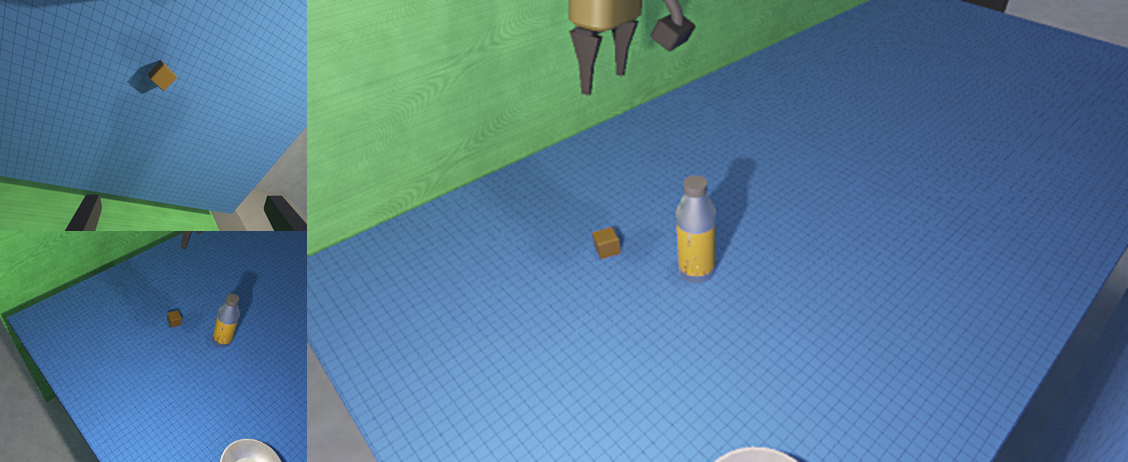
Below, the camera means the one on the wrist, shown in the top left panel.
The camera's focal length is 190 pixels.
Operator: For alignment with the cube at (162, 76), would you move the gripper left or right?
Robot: left
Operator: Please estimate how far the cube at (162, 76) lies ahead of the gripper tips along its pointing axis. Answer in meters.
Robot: 0.230
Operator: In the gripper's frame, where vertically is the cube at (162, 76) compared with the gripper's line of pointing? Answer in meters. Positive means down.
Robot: -0.011
